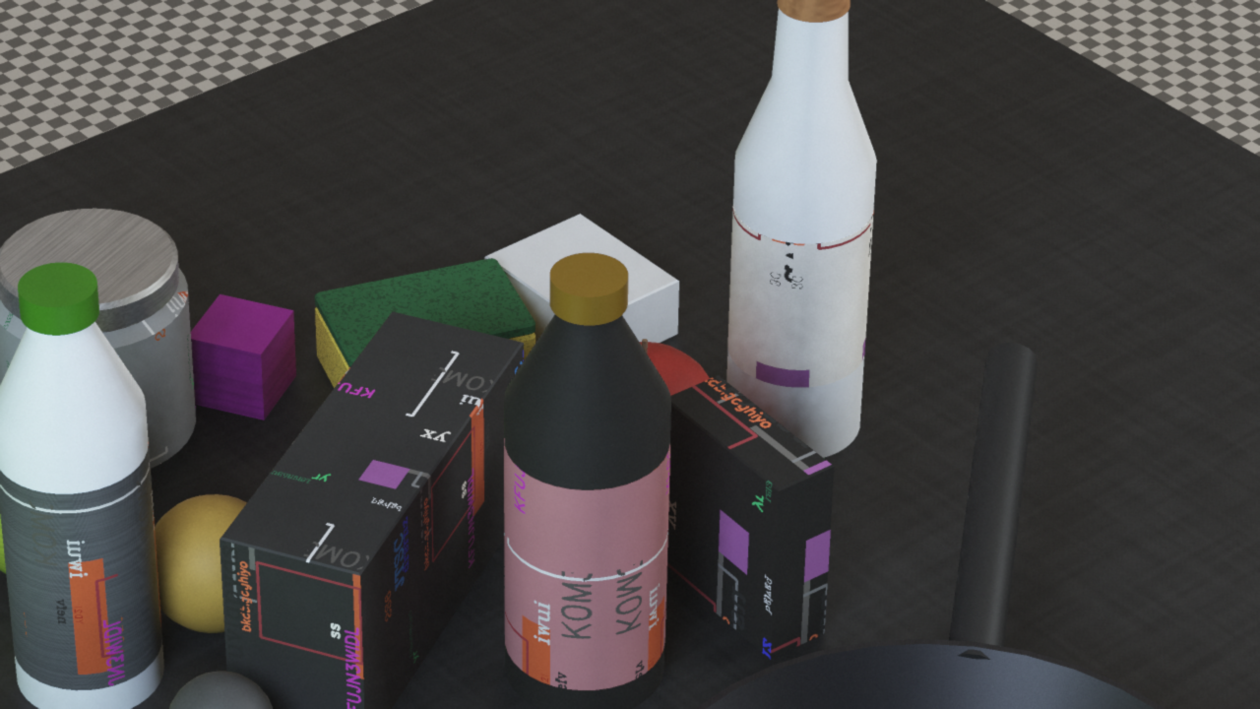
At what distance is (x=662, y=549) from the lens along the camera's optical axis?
153.2cm

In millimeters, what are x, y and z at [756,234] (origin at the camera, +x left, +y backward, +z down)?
(-54, -1637, -51)

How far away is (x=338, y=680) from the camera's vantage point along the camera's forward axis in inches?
59.95

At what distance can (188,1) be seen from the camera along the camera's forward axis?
11.413ft

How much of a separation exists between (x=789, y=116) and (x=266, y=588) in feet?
0.98

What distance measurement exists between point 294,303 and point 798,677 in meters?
0.38

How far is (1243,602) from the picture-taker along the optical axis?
5.323 ft

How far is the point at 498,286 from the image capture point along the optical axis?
5.710 ft

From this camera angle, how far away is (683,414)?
1576 mm

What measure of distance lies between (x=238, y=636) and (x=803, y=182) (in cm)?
30.4

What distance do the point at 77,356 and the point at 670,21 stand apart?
60.6 cm

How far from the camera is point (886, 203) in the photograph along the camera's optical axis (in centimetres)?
186.5

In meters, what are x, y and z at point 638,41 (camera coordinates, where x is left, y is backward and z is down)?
(-0.004, -1.983, -0.160)

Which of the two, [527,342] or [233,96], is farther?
[233,96]

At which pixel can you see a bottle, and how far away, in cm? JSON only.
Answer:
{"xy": [77, 505], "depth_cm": 148.8}

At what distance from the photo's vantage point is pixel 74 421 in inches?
57.92

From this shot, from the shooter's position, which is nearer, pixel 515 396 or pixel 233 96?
pixel 515 396

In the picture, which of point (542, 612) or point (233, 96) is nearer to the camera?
point (542, 612)
